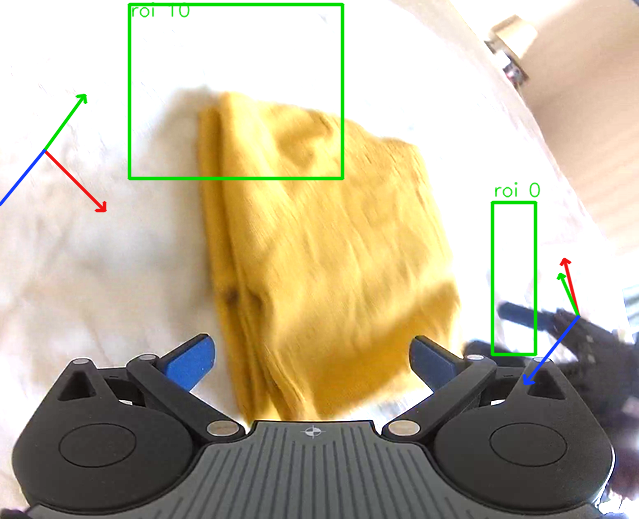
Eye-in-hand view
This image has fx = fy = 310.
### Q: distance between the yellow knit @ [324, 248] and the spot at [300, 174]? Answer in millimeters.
56mm

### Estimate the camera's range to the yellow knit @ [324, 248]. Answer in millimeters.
198mm

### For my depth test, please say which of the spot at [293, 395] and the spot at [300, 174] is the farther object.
The spot at [300, 174]

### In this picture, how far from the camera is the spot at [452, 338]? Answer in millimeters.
233mm

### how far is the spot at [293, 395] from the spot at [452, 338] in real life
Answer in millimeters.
145mm

